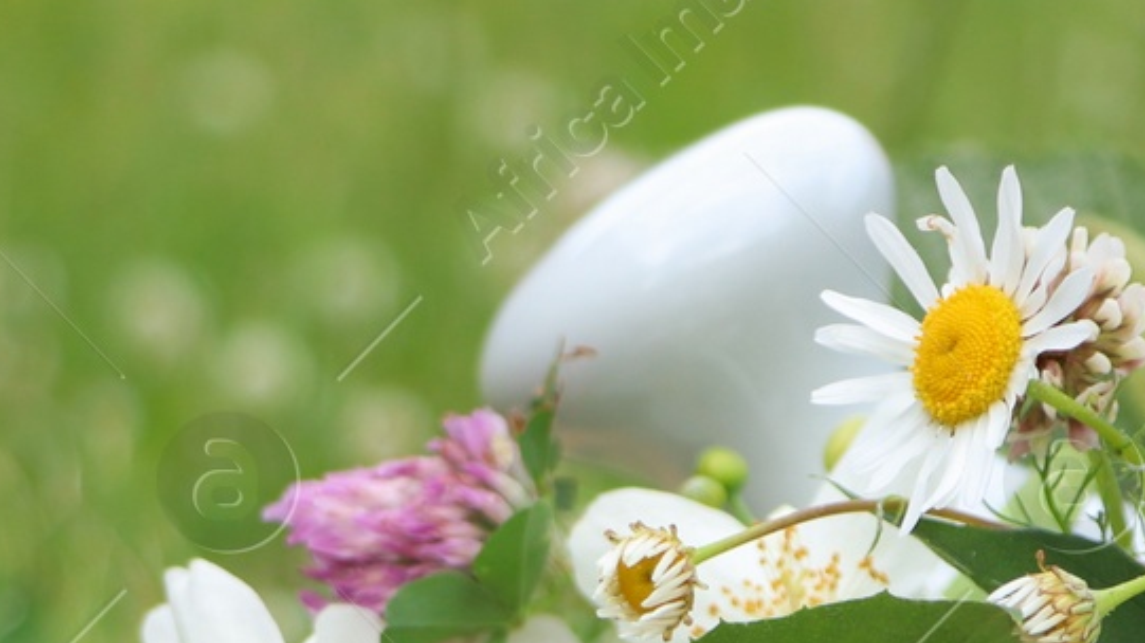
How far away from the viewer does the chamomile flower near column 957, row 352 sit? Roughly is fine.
35 centimetres
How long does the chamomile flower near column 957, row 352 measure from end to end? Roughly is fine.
3 centimetres
